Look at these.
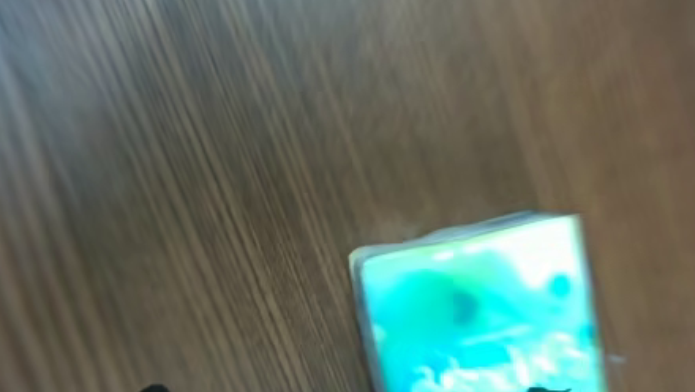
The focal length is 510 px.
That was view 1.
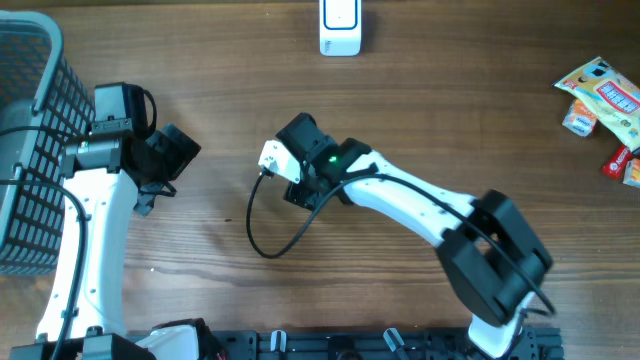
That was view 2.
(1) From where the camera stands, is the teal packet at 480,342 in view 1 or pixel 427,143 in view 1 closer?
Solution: teal packet at 480,342 in view 1
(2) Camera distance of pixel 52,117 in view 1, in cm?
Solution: 12.8
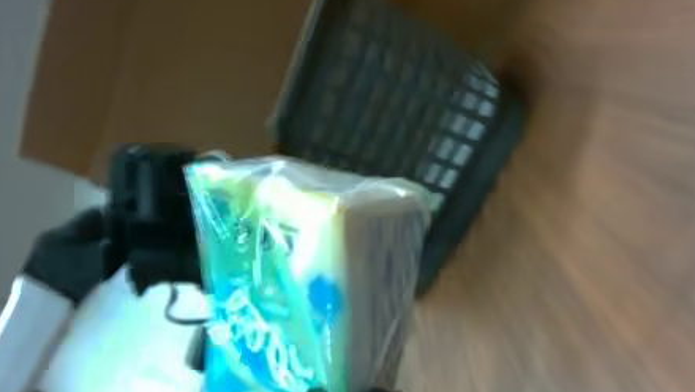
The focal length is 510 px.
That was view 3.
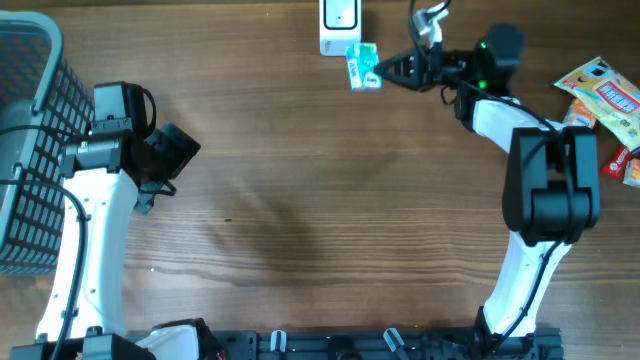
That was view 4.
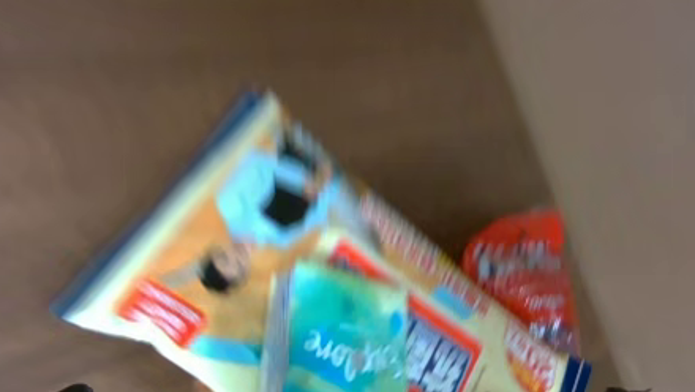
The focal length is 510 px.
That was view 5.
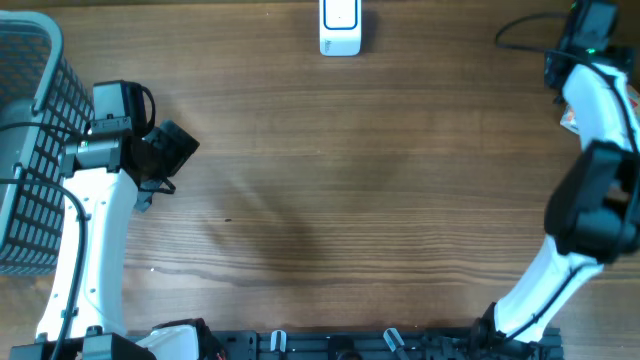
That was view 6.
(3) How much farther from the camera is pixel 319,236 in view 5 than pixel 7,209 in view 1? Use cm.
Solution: 9.7
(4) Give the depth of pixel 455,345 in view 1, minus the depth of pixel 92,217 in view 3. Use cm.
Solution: -33.4
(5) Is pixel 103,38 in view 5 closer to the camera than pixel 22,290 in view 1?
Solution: Nope.
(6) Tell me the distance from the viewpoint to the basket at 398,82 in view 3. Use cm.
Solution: 59.2
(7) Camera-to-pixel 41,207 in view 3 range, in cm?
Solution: 249.7
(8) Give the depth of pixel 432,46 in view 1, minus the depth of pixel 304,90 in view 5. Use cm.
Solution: -14.8
